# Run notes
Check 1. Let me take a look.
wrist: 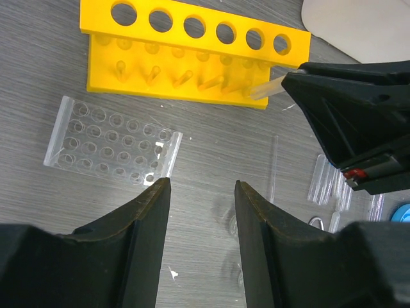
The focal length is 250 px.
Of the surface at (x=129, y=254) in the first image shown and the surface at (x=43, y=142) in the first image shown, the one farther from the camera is the surface at (x=43, y=142) in the first image shown.
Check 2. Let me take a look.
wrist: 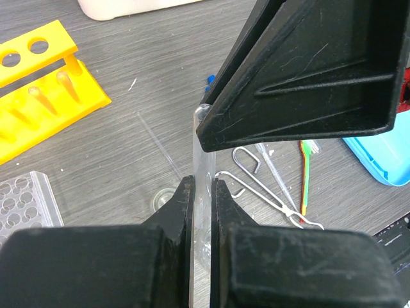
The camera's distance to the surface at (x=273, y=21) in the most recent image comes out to 9.5 cm.
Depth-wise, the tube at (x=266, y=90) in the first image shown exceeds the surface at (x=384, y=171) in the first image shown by 9.0 cm.
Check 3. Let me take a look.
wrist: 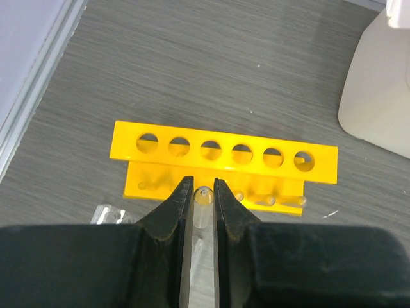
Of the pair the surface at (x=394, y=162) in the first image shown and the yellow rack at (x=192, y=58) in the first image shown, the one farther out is the yellow rack at (x=192, y=58) in the first image shown.
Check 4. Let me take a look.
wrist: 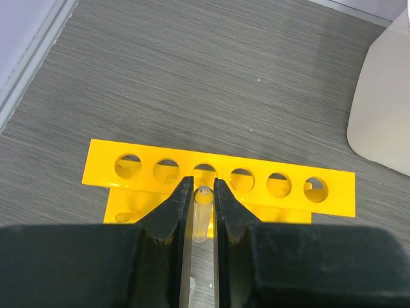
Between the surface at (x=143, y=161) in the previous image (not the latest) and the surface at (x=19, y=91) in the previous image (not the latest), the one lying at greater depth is the surface at (x=19, y=91) in the previous image (not the latest).
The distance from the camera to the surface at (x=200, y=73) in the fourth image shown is 33.1 cm.
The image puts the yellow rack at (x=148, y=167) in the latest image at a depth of 20.7 cm.
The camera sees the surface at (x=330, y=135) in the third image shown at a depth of 35.5 cm.
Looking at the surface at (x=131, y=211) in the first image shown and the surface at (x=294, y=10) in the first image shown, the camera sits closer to the surface at (x=131, y=211) in the first image shown.
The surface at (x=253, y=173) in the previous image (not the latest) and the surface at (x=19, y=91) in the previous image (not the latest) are 35.3 cm apart.
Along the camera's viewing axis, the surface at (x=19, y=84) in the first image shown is 27.2 cm out.
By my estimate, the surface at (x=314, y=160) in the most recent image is 31.4 cm from the camera.
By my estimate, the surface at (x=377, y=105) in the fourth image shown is 27.3 cm from the camera.
